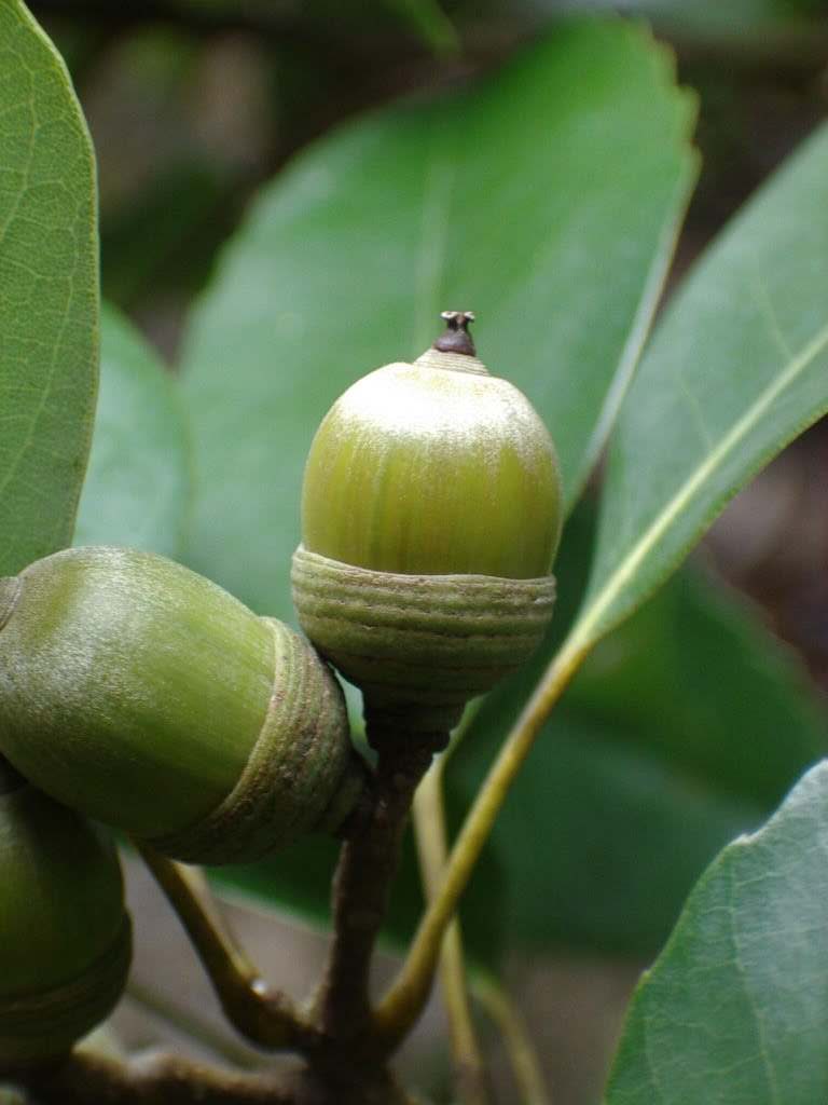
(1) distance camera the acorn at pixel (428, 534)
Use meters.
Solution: Its depth is about 0.110 m.
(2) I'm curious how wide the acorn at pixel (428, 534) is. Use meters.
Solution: My estimate is 0.013 m.
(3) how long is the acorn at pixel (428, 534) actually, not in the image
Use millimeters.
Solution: Somewhere around 21 mm.
